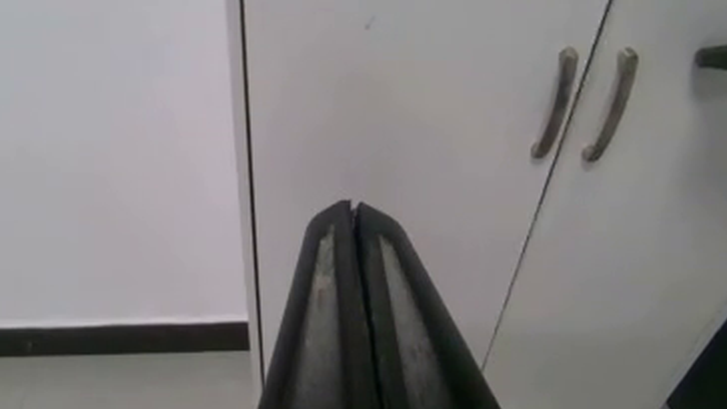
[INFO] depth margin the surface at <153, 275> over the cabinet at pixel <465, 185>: 17.1 inches
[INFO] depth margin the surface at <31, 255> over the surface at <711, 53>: 17.3 inches
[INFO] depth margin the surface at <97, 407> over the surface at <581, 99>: 19.6 inches
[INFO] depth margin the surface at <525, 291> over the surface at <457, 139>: 5.8 inches
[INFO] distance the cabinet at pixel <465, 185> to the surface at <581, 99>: 4.4 inches
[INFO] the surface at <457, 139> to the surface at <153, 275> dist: 25.3 inches
